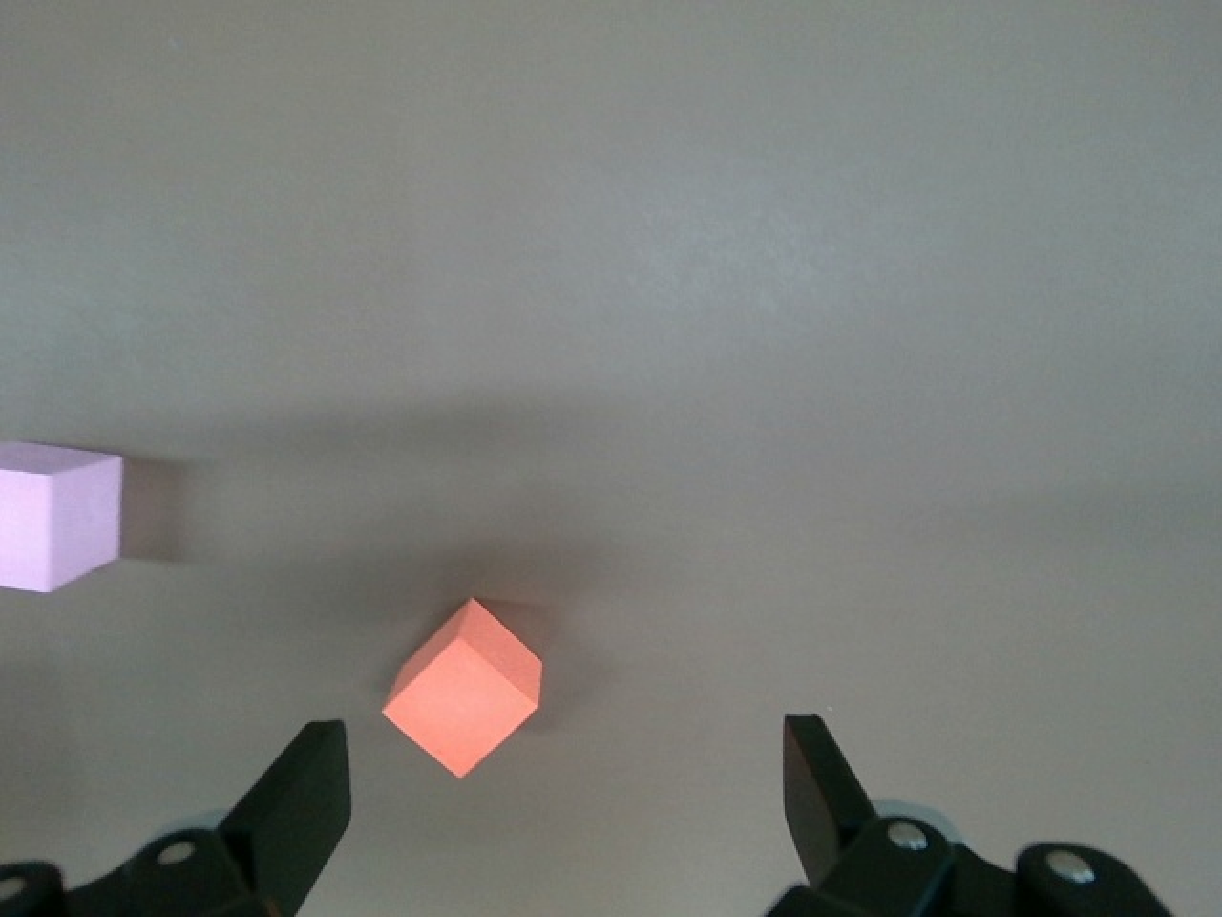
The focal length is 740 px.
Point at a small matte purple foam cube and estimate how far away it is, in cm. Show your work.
Pixel: (62, 491)
Opposite edges: (61, 447), (61, 585)
Apparent size = 585 − 447 = 138 px
Physical size ≈ 7.7 cm
Depth = focal length × physical size / apparent size = 740 × 7.7 / 138 = 41.3 cm
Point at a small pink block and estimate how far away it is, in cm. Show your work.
Pixel: (464, 692)
Opposite edges: (417, 740), (516, 640)
Apparent size = √((516 − 417)² + (740 − 640)²) = 141 px
Physical size ≈ 7.7 cm
Depth = focal length × physical size / apparent size = 740 × 7.7 / 141 = 40.4 cm
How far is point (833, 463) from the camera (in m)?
0.44
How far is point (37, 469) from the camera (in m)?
0.38
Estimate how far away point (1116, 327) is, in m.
0.43
